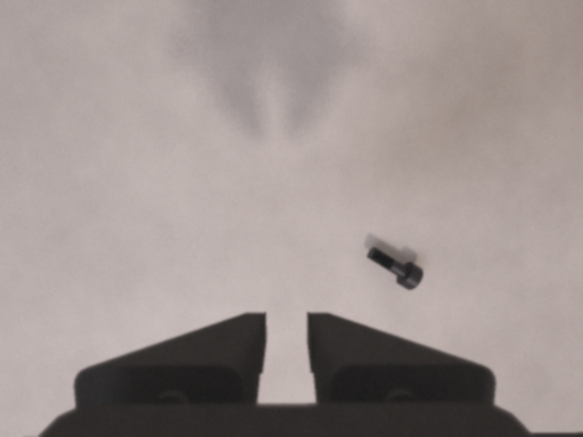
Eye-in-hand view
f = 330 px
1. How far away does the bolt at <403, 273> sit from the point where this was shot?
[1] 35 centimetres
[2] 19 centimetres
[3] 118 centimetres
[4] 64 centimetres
[2]
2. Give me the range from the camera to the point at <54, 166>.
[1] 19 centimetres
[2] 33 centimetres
[1]
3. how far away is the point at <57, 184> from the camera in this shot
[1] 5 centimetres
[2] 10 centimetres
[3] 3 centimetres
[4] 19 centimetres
[4]
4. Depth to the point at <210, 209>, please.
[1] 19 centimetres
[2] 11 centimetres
[1]
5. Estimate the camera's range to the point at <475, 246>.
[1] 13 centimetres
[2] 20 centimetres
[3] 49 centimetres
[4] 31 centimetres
[2]
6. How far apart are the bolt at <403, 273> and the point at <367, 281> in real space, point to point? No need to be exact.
2 centimetres
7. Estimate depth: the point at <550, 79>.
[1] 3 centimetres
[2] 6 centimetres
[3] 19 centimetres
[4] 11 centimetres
[3]
